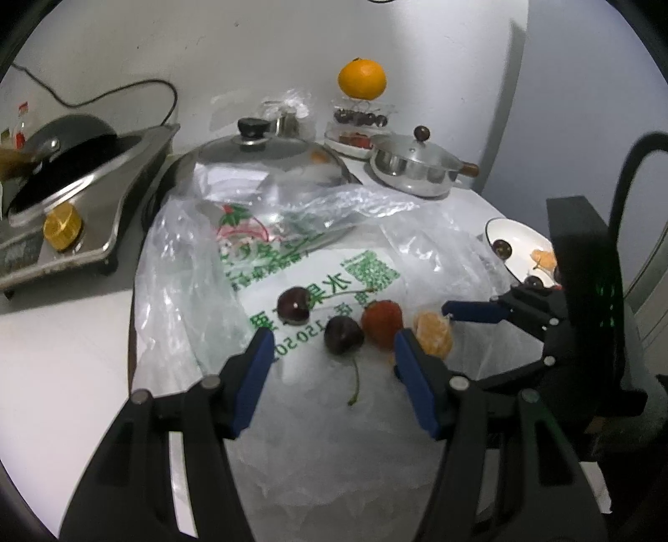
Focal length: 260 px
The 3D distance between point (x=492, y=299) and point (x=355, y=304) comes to 0.117 m.
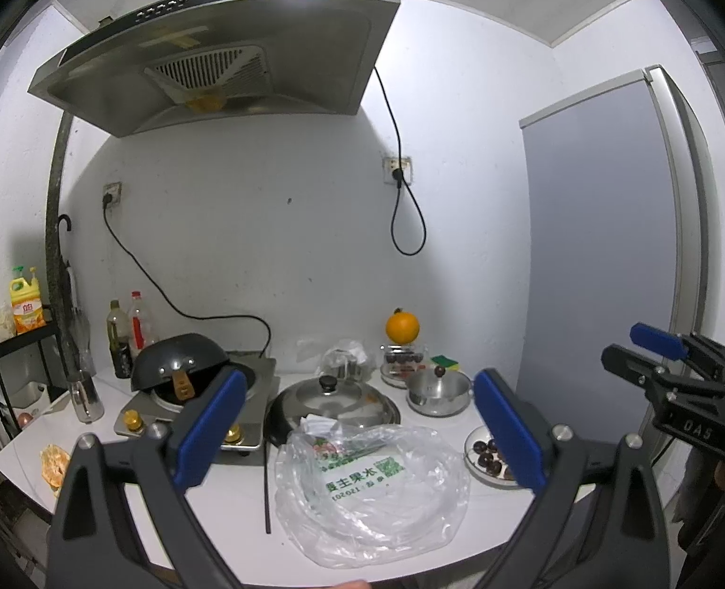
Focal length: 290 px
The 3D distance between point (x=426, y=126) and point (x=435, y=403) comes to 0.856 m.
